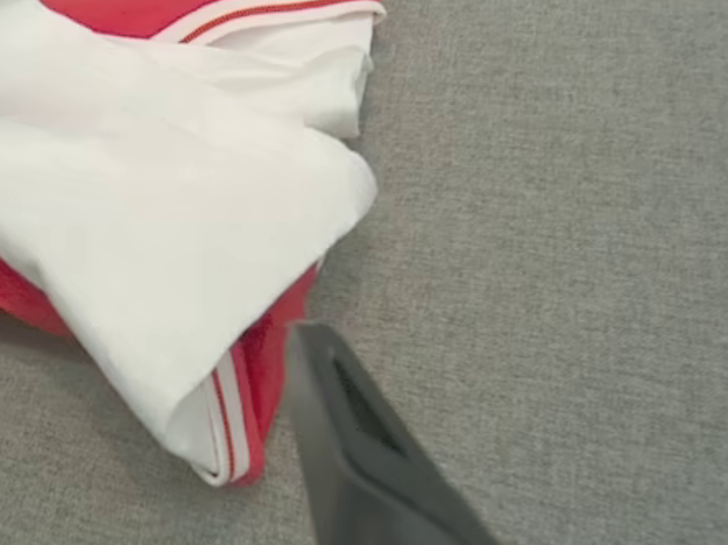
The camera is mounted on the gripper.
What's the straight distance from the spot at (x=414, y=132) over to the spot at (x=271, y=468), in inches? About 4.6 in, straight-line.
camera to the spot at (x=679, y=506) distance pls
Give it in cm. The spot at (x=679, y=506) sits about 20.5 cm away.
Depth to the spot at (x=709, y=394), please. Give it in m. About 0.220 m from the camera.
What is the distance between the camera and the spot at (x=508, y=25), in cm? Roughly 29.7 cm from the viewpoint.
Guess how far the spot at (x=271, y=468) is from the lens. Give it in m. The depth is 0.202 m.
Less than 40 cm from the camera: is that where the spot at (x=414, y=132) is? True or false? true
